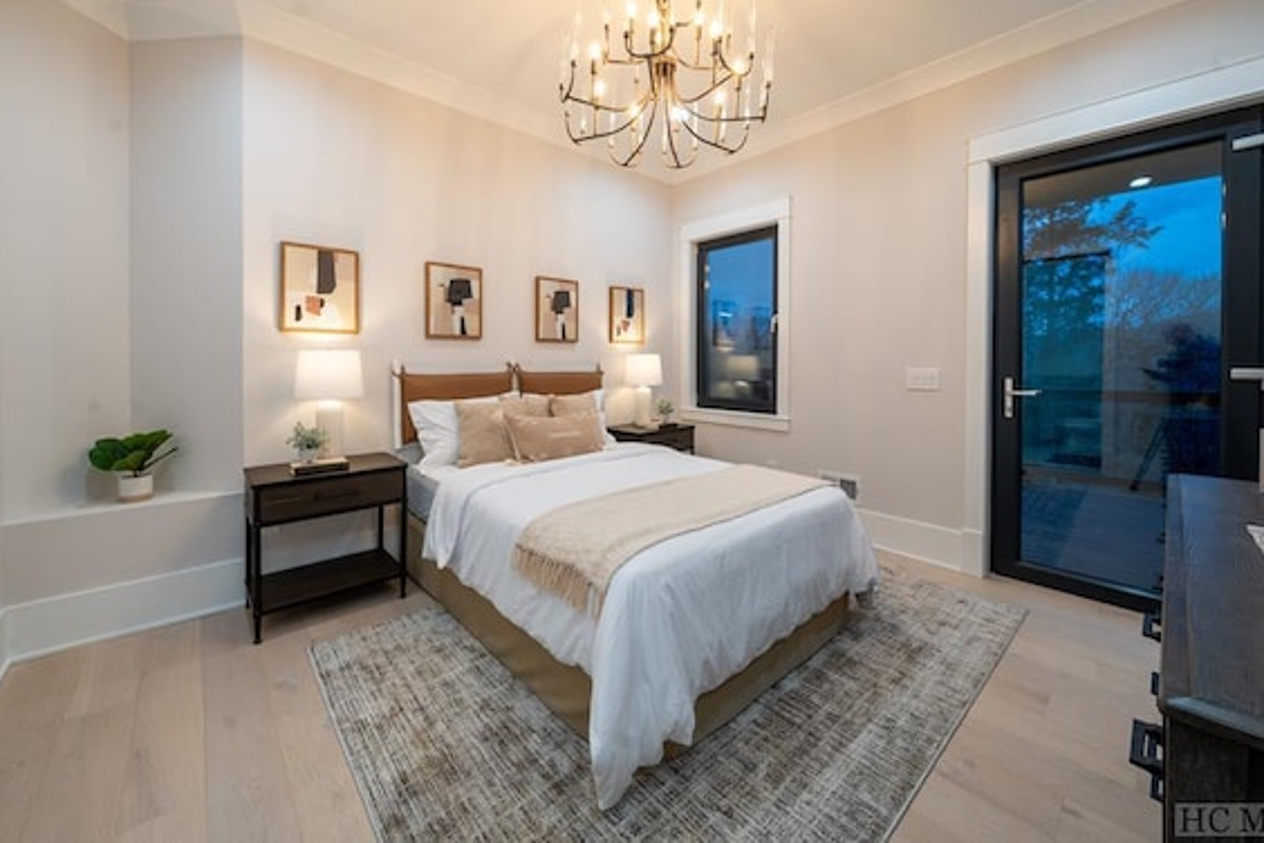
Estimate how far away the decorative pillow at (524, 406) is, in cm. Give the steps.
Endpoints: (499, 403), (550, 406)
Real size ≈ 31.9 cm
Size in pixels = sqrt((550 - 499)^2 + (406 - 403)^2) = 51 px
Focal length ≈ 510 px
Depth = focal length * real size / size in pixels = 510 * 31.9 / 51 = 319.0 cm
